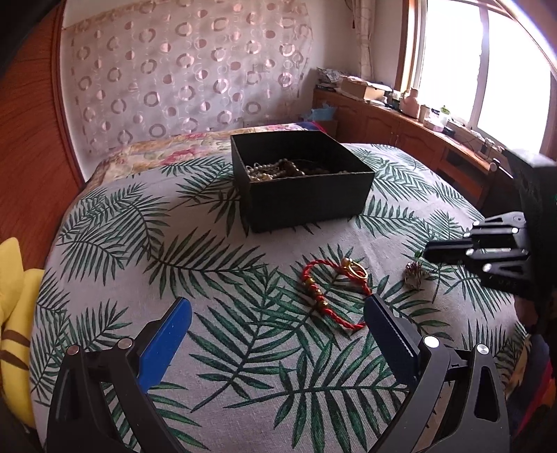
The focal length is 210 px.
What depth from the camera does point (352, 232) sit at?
20.9 cm

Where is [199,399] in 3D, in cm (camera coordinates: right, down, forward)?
(-4.8, 10.1, 9.8)

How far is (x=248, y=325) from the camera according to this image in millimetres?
139

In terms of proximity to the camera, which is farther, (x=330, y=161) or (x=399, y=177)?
(x=399, y=177)

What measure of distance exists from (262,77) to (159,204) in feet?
6.45

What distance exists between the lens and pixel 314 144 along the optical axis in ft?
0.91

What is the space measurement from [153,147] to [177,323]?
1.31 meters

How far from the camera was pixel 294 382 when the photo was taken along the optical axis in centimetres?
11.2

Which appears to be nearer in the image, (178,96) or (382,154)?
(382,154)

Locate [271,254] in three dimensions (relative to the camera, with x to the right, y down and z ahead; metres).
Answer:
(-0.006, 0.015, 0.186)

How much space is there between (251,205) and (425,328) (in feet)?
0.60

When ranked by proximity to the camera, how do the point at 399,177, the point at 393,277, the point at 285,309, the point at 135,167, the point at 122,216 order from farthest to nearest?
1. the point at 135,167
2. the point at 399,177
3. the point at 122,216
4. the point at 393,277
5. the point at 285,309

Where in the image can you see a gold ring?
(358, 271)

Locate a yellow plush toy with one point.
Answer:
(14, 313)

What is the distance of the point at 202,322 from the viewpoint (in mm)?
137

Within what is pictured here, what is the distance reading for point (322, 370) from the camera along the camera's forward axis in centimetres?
11.7

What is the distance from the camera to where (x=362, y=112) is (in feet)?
4.61

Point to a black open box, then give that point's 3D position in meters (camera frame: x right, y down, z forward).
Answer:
(306, 187), at (0.024, -0.042, 0.178)

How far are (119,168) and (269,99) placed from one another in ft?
4.96

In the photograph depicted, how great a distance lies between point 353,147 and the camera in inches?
15.14

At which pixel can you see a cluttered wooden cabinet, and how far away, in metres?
(399, 117), 1.112 metres
